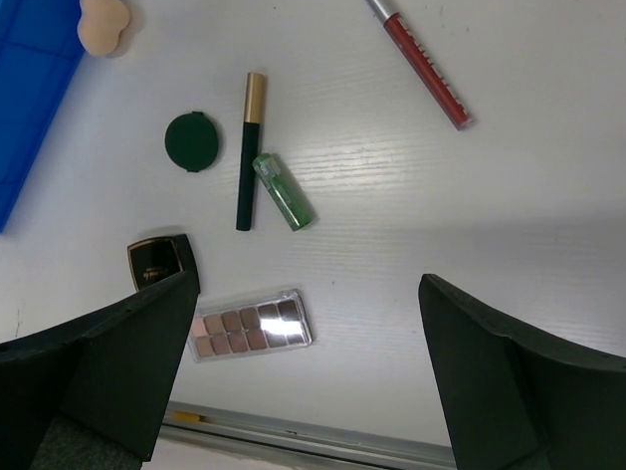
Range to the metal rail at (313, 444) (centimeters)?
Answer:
36.5 cm.
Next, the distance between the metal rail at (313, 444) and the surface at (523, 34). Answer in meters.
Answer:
0.374 m.
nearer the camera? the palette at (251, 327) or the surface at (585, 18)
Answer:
The surface at (585, 18).
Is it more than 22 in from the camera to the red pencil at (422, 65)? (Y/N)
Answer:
N.
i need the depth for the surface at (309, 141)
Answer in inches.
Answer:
12.4 in.
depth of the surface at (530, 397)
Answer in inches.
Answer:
2.7 in.
